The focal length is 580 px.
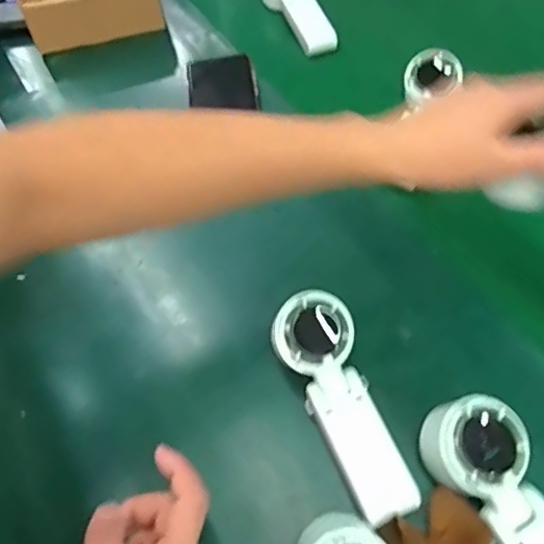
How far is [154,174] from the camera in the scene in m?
0.339

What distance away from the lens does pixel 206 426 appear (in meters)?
0.479

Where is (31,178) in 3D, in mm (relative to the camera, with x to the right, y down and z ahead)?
(-128, -50, 302)

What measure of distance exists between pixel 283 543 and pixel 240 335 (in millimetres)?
166

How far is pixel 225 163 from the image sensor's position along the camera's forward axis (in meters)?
0.356

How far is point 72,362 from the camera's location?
0.491m

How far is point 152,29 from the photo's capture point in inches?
29.16

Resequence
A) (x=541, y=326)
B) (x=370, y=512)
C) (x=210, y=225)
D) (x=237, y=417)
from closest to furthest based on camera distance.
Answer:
(x=370, y=512)
(x=237, y=417)
(x=210, y=225)
(x=541, y=326)

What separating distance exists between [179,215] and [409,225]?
27.7 centimetres

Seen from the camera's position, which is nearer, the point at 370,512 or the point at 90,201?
the point at 90,201

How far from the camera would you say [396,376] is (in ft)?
1.565

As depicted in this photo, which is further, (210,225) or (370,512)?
(210,225)

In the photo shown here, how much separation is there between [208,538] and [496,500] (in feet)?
0.657

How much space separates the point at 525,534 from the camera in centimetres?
38.9

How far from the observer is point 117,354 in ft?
1.630

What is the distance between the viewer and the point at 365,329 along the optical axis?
1.661 feet

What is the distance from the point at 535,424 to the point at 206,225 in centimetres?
31.6

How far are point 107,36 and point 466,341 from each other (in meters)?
0.582

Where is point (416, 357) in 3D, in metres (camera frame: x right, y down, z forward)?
(0.118, 0.069, 0.490)

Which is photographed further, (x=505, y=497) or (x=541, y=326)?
(x=541, y=326)

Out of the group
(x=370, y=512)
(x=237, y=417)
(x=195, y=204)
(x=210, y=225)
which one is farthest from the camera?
(x=210, y=225)

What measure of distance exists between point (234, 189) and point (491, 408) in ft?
0.737

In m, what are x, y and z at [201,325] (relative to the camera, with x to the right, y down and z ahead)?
(-0.063, 0.046, 0.518)
